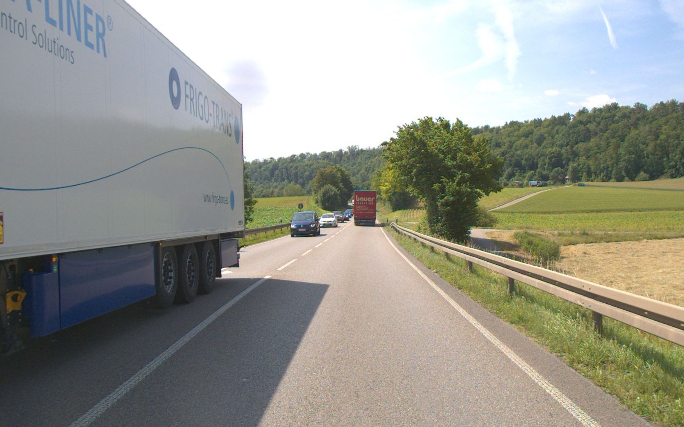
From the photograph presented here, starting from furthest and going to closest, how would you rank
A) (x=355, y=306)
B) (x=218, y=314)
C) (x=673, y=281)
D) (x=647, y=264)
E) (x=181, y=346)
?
(x=647, y=264) > (x=673, y=281) > (x=355, y=306) > (x=218, y=314) > (x=181, y=346)

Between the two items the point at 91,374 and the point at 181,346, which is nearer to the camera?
the point at 91,374

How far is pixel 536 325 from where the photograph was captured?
8.40 metres

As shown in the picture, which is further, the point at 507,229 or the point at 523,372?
the point at 507,229

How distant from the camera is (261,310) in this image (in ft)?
32.7

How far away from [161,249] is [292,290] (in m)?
3.92

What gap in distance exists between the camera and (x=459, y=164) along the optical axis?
47.3 meters

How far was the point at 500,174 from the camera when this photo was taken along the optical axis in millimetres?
45689

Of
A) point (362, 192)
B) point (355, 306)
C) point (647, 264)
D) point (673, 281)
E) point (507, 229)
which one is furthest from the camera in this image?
point (507, 229)

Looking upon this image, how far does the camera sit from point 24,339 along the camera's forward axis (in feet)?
18.3

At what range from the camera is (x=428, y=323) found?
8.72m

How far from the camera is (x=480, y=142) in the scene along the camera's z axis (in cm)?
4573

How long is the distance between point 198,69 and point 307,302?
4.46 meters

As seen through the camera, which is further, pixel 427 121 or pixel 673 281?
pixel 427 121

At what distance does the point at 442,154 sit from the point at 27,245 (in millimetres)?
44670

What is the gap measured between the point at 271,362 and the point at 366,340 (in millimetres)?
1458

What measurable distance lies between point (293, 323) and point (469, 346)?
276 cm

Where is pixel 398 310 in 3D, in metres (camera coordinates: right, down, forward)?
(0.91, 1.49, 10.10)

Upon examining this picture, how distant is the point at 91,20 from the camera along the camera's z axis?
6900mm

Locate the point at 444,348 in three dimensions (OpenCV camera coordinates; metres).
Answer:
(1.18, 1.48, 7.24)

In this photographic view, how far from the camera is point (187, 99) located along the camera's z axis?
1056cm

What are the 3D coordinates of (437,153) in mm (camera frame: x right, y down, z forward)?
(6729, -4032, 44426)

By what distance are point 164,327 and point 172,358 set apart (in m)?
2.02
